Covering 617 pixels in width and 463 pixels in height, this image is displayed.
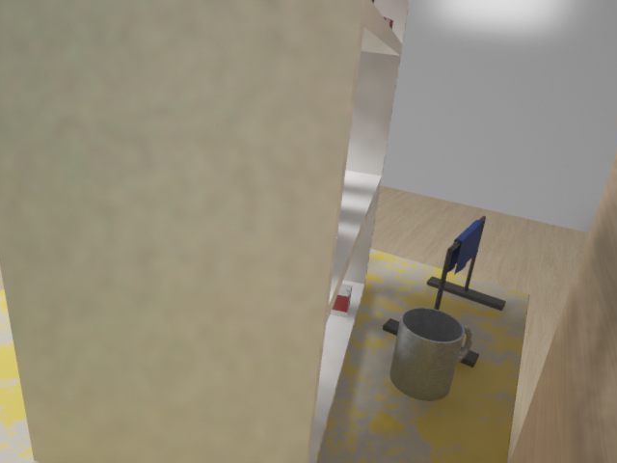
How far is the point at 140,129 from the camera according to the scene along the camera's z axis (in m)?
0.32

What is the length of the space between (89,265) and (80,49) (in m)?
0.17

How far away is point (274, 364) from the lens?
1.184 ft

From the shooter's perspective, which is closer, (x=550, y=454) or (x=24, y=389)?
(x=24, y=389)

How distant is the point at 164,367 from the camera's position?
0.39m

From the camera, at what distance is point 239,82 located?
0.29 metres

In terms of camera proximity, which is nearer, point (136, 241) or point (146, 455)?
point (136, 241)

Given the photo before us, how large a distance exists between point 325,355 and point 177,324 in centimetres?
33.2

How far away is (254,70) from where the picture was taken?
28.6 cm

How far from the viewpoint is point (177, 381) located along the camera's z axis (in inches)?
15.44

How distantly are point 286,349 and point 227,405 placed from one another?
0.09m

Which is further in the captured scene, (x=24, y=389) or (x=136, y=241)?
(x=24, y=389)

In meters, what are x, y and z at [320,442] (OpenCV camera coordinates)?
(0.014, 0.243, 0.508)

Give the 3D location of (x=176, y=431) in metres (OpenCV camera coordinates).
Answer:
(-0.122, 0.185, 0.414)

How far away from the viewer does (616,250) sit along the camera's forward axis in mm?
597

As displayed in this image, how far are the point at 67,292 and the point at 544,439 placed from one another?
76.5 centimetres

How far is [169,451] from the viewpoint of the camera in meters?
0.42

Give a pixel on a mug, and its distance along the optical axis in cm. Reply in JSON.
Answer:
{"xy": [425, 358], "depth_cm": 58.4}
